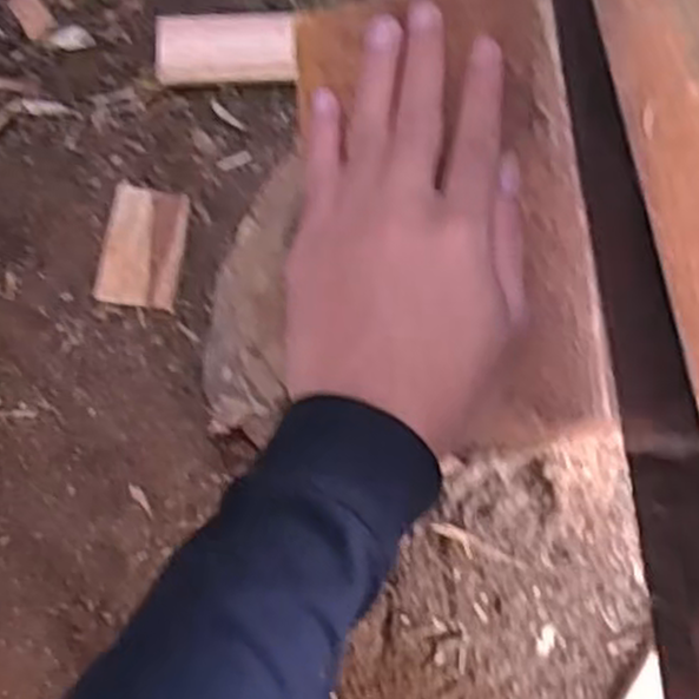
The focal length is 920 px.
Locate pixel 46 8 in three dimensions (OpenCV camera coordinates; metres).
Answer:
(-0.205, -0.231, 0.607)

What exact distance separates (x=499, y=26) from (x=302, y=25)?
0.080m

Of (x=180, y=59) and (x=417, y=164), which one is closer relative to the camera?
(x=417, y=164)

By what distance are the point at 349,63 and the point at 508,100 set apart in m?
0.066

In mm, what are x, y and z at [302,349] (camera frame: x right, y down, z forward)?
(-19, 0, 354)

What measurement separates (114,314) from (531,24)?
11.04 inches

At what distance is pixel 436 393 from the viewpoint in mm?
336

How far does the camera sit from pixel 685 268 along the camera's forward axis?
1.264 feet

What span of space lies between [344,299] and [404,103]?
8.6 cm

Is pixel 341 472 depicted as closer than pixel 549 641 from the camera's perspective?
Yes

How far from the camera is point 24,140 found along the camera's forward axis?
579 mm

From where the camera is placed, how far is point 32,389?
53.7 cm

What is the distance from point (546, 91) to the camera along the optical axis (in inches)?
15.20

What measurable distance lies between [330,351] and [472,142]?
3.99 inches

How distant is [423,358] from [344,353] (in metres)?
0.029

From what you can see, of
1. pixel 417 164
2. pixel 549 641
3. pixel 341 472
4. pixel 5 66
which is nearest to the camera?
pixel 341 472

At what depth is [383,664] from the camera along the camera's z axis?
0.523 metres

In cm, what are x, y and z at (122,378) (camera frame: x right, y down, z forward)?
(-13.5, 1.7, 53.1)

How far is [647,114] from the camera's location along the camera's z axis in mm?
386

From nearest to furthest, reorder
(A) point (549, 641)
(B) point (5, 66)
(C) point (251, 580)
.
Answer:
(C) point (251, 580), (A) point (549, 641), (B) point (5, 66)

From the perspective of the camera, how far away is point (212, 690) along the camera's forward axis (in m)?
0.241

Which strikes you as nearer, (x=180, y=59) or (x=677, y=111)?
(x=677, y=111)

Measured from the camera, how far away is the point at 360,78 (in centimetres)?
37.6
